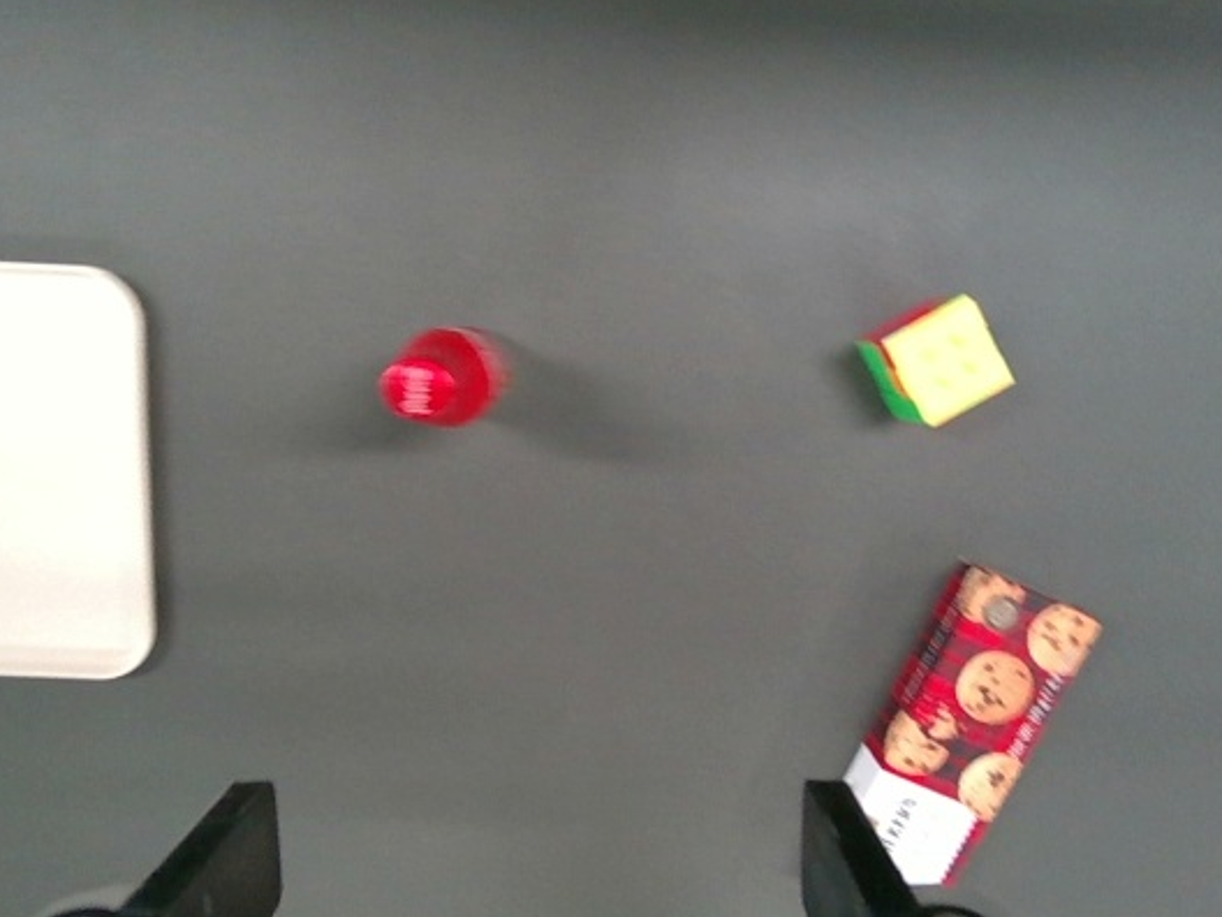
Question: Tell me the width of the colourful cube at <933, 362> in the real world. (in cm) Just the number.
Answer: 6.8

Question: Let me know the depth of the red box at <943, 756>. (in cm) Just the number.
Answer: 57.8

